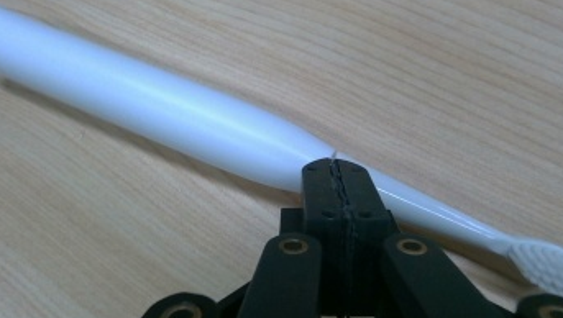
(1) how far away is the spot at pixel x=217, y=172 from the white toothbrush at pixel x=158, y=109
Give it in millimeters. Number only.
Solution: 30
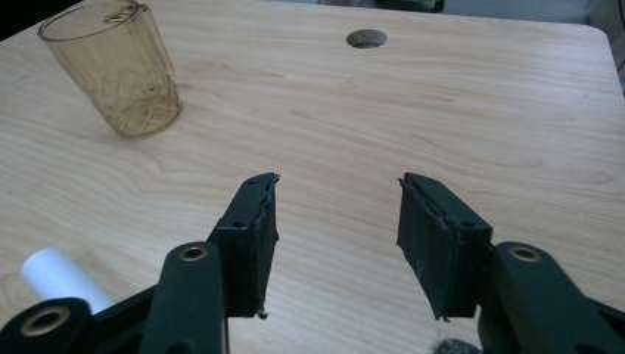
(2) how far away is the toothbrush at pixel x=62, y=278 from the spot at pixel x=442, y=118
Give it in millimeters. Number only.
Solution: 306
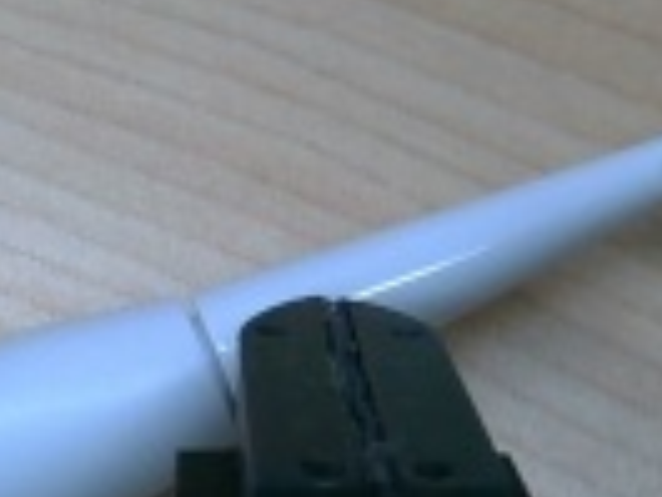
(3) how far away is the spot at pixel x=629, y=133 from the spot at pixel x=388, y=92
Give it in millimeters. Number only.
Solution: 30
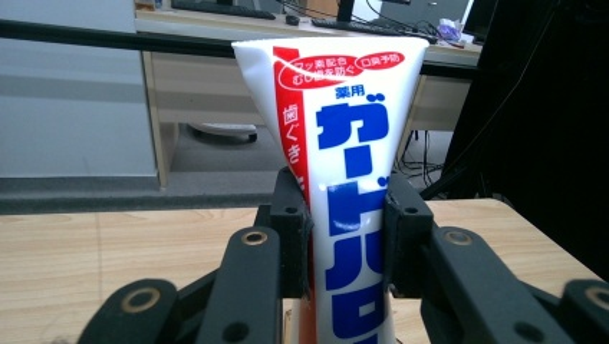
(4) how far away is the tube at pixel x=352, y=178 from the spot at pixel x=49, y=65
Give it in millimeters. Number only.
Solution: 1348
